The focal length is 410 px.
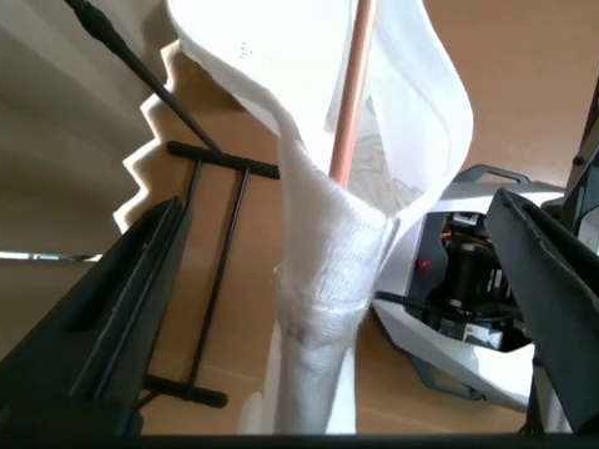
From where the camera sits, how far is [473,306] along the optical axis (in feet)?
3.346

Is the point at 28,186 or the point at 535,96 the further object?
the point at 535,96

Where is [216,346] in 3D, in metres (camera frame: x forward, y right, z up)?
(1.303, -0.263, -0.387)

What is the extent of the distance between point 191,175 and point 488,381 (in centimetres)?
105.6

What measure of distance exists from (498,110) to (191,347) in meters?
1.260

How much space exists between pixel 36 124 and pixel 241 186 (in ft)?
1.965

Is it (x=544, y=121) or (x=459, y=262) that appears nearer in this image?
(x=459, y=262)

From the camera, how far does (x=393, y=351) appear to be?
1253mm

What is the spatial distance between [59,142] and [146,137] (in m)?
0.409

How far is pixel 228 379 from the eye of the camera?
1.287 metres

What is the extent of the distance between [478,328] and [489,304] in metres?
0.065

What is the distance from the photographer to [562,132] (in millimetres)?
1288

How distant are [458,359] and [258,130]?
912mm

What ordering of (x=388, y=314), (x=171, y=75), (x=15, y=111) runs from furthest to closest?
(x=171, y=75), (x=388, y=314), (x=15, y=111)

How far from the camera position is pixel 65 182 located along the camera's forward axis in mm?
1003

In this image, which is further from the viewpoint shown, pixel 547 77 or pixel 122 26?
pixel 547 77

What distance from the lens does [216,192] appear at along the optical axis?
135.6 centimetres

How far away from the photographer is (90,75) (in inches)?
38.91

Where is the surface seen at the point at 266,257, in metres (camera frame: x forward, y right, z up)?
(1.322, -0.106, -0.106)

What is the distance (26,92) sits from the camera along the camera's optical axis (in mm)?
836

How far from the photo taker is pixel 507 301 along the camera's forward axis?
38.09 inches

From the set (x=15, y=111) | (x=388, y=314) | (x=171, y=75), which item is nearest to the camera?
(x=15, y=111)

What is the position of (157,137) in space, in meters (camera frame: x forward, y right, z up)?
(1.388, -0.478, 0.295)
